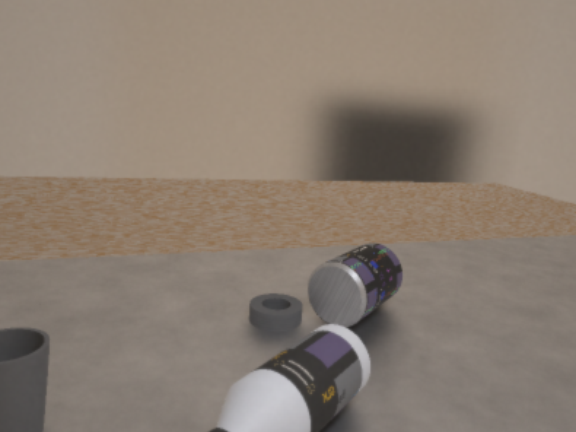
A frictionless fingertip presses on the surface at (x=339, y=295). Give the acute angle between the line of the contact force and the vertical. 90°.
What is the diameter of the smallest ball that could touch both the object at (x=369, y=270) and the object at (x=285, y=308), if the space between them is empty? 9 millimeters.
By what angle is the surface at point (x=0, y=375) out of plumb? 5°.
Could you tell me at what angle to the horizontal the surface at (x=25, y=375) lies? 85°.
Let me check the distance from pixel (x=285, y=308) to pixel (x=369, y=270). 106 millimeters.
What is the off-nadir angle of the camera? 76°.
